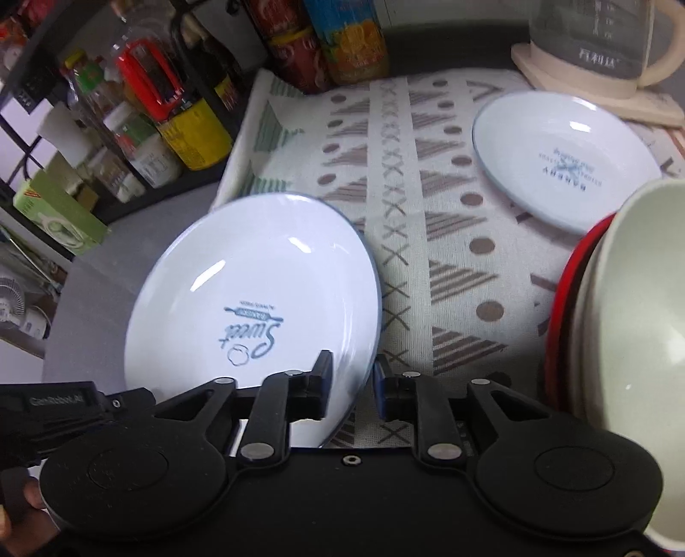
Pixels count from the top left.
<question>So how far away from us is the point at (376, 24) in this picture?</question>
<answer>10.9 in</answer>
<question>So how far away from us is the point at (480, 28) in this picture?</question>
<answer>11.7 in</answer>
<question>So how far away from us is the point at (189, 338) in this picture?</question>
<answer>7.8 in</answer>
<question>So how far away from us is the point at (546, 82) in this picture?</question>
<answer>9.2 in</answer>
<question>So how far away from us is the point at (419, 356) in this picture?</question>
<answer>7.1 in</answer>
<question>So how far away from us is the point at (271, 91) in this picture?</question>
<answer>11.8 in</answer>
